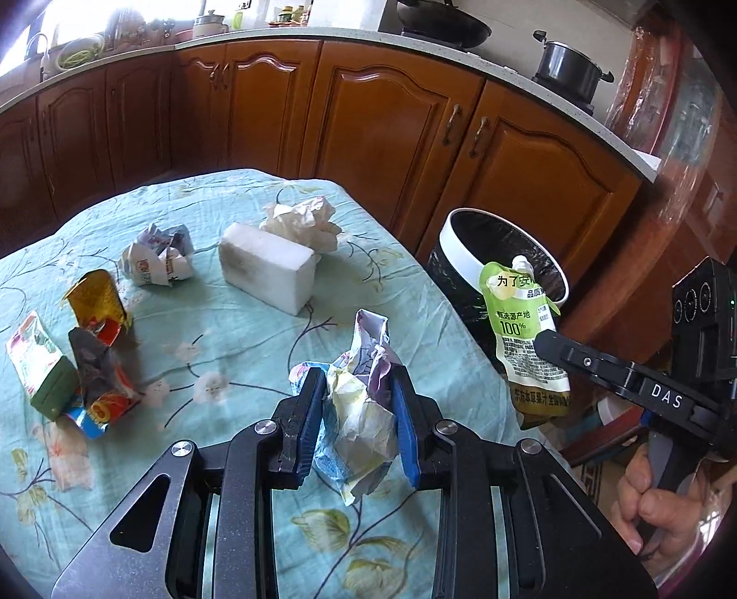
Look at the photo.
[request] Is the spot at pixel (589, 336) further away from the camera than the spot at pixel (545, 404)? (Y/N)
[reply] Y
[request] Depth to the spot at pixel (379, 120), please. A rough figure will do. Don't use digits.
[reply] sixty-four centimetres
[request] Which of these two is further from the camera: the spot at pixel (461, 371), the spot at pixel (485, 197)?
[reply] the spot at pixel (485, 197)
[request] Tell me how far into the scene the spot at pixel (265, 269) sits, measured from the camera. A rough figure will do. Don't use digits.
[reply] twenty centimetres
